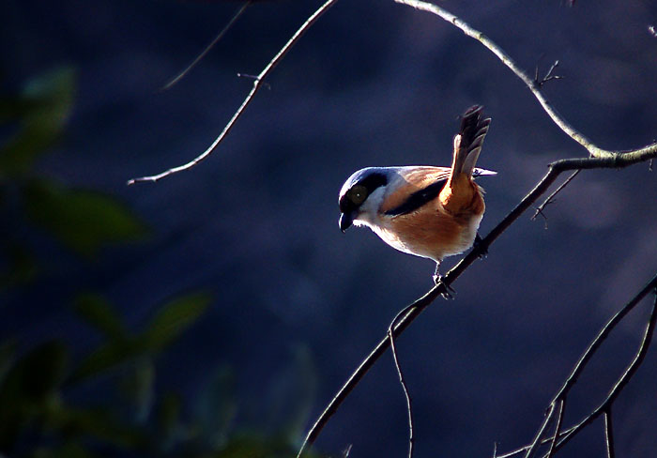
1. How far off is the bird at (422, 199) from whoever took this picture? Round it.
70 cm
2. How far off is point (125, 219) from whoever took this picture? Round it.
33 cm
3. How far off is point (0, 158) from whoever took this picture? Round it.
33 cm
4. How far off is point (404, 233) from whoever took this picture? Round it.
71 cm
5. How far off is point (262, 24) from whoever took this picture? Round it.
102 cm
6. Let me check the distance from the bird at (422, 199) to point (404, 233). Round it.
3 cm
